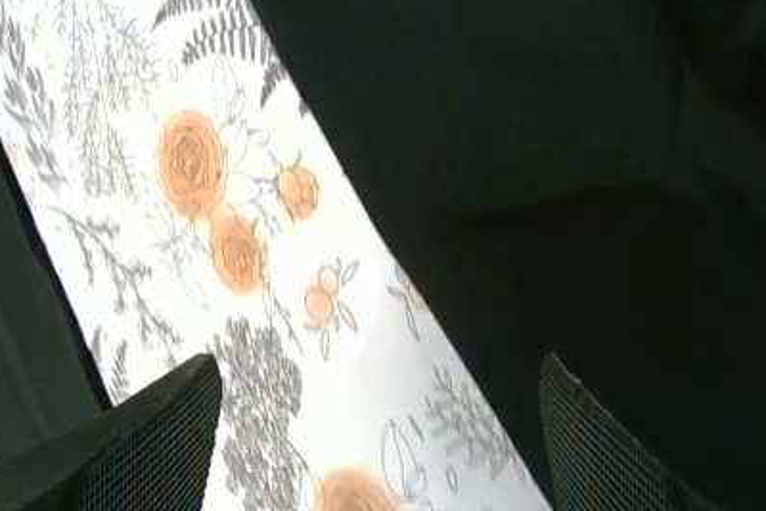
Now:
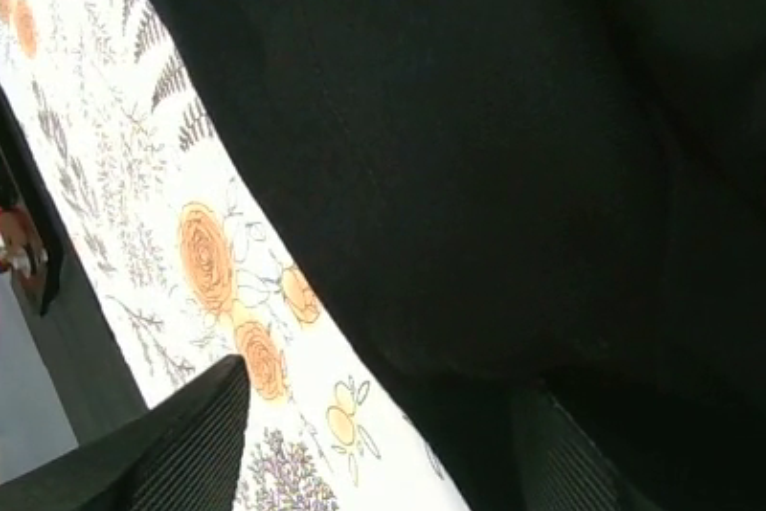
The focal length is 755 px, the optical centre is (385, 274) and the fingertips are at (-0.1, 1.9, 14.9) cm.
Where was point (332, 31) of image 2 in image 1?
out of view
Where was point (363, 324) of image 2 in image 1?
[393, 188]
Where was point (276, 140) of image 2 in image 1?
[335, 39]
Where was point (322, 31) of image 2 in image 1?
out of view
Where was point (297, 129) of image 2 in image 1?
[358, 30]
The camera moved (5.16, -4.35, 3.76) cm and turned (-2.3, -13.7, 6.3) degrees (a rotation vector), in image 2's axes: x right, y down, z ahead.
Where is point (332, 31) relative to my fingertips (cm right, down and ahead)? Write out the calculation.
In image 1: out of view, so can't triangulate
Depth by eye ≈ 13.4 cm
Right of the camera = (x - centre x) × depth / focal length = (332 - 385) × 13.4 / 755 = -0.9 cm
Down from the camera = (y - centre y) × depth / focal length = (31 - 274) × 13.4 / 755 = -4.3 cm
Offset = (right, down, depth) - fingertips = (-0.9, -4.3, 13.4) - (-0.1, 1.9, 14.9) = (-0.8, -6.2, -1.5) cm
Between the fingers? no
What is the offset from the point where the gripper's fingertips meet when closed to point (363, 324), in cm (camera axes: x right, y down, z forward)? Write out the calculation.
In image 1: (393, 188)
Lens distortion: small
Corrected for the turn = (393, 188) rotated by (2.3, 13.7, -6.3) degrees = (566, 143)
Parallax in x = 566 - 363 = 203 px
Pixels from centre = 566 - 385 = 181 px
Depth = (focal length × move right - pixels from centre × move ahead) / parallax = (755 × 5.16 - 181 × 3.76) / 203 = (3895.8 - 680.56) / 203 = 3215.24 / 203 = 15.8 cm
Right of the camera = (x - centre x) × depth / focal length = (363 - 385) × 15.8 / 755 = -0.5 cm
Down from the camera = (y - centre y) × depth / focal length = (324 - 274) × 15.8 / 755 = 1.0 cm
Offset = (right, down, depth) - fingertips = (-0.5, 1.0, 15.8) - (-0.1, 1.9, 14.9) = (-0.4, -0.9, 0.9) cm
Between the fingers? maybe
